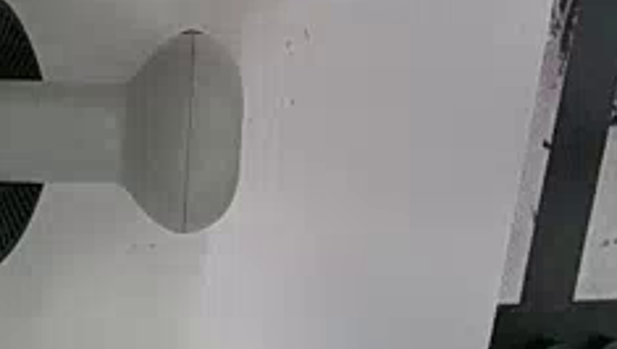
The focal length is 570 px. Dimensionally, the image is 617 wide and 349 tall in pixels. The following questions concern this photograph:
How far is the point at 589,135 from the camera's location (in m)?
2.036

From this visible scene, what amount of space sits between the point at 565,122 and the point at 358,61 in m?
1.790

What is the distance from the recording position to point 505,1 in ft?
1.281

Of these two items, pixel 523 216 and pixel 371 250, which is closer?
pixel 371 250

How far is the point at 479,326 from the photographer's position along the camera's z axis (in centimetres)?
43.8

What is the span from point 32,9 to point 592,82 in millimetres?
2063

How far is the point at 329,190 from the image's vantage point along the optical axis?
1.063 ft

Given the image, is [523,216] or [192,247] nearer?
[192,247]

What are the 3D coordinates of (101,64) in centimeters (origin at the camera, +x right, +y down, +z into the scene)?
(-8.8, -4.6, 22.9)

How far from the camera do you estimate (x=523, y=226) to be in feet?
6.189

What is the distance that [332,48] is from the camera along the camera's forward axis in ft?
1.006

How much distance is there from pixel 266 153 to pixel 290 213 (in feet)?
0.123

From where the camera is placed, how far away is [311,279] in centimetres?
32.8

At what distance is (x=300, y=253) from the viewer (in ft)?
1.048

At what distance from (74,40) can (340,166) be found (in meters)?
0.162

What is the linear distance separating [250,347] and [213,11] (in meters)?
0.176

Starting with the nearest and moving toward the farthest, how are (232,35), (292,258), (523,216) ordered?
(232,35) → (292,258) → (523,216)

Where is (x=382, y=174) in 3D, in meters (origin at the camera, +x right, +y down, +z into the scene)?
(0.041, -0.001, 0.348)

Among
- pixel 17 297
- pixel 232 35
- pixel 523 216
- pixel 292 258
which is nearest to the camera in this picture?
pixel 17 297

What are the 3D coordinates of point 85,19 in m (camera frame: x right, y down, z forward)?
(-0.092, -0.064, 0.221)

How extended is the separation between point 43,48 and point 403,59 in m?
0.206

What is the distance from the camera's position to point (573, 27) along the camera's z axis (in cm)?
186.5

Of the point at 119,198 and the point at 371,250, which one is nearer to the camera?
the point at 119,198
